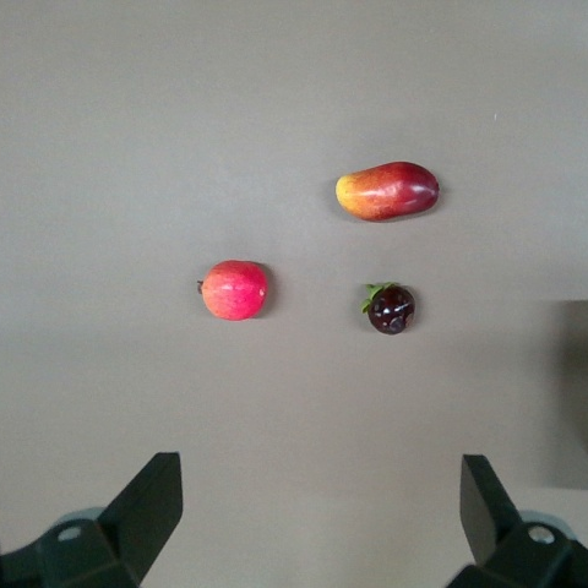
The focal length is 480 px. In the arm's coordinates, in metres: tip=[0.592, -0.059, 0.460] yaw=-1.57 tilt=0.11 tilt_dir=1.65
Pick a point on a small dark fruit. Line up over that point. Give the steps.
Small dark fruit: at (388, 305)
Spot straight below the gripper: (379, 317)
Error right in the picture ≈ 0.012 m
Error up in the picture ≈ 0.014 m
Picture right, in the arm's axes = (cos(yaw), sin(yaw)) = (cos(-1.57), sin(-1.57)) = (0.001, -1.000)
Picture up, in the arm's axes = (-sin(yaw), cos(yaw)) = (1.000, 0.001)
Move = error right * picture right + error up * picture up = 0.012 * (0.001, -1.000) + 0.014 * (1.000, 0.001) = (0.014, -0.012) m
Target = tip + move = (0.592, -0.059) + (0.014, -0.012) = (0.606, -0.071) m
Distance to move = sqrt(0.014^2 + (-0.012)^2) = 0.018 m
Lined up already (within 0.02 m)? 0.018 < 0.02, so yes
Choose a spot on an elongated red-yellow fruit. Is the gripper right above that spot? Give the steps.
Elongated red-yellow fruit: at (399, 189)
Spot straight below the gripper: (379, 317)
Error right in the picture ≈ 0.026 m
Error up in the picture ≈ 0.150 m
Picture right, in the arm's axes = (cos(yaw), sin(yaw)) = (cos(-1.57), sin(-1.57)) = (0.001, -1.000)
Picture up, in the arm's axes = (-sin(yaw), cos(yaw)) = (1.000, 0.001)
Move = error right * picture right + error up * picture up = 0.026 * (0.001, -1.000) + 0.150 * (1.000, 0.001) = (0.150, -0.026) m
Target = tip + move = (0.592, -0.059) + (0.150, -0.026) = (0.742, -0.085) m
Distance to move = sqrt(0.150^2 + (-0.026)^2) = 0.152 m
Lined up (within 0.02 m)? 0.152 >= 0.02, so no
